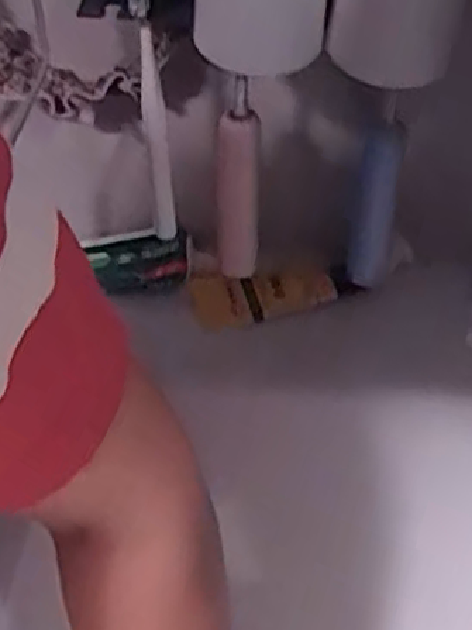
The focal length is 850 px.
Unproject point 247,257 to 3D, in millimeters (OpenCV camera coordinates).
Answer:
(8, -42, 621)

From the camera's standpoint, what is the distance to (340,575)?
1.979 feet

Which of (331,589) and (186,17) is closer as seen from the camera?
(186,17)

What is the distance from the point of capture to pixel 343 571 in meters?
0.602

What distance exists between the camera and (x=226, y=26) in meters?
0.437

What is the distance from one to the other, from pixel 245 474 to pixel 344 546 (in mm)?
85

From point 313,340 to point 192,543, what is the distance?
0.292m

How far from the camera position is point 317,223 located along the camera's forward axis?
0.713 m

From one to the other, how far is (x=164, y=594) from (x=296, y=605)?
0.970 ft

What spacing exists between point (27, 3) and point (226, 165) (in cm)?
16.3

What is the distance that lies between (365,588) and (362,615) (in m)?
0.018

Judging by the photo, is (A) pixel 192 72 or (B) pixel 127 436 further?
(A) pixel 192 72

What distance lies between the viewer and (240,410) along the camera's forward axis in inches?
24.31

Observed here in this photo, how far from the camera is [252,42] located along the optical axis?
42.5cm

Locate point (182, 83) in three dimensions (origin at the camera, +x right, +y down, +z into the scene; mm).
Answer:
(-35, -153, 558)

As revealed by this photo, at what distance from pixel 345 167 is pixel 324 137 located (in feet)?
0.101

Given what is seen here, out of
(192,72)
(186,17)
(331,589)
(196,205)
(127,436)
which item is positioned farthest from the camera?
(196,205)

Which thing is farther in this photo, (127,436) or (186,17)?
(186,17)

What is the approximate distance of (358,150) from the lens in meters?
0.620

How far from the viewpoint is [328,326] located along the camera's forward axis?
2.071ft

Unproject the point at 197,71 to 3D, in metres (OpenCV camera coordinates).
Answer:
(-0.024, -0.156, 0.539)

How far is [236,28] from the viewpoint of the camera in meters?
0.430

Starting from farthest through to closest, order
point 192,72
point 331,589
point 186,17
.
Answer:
point 331,589, point 192,72, point 186,17
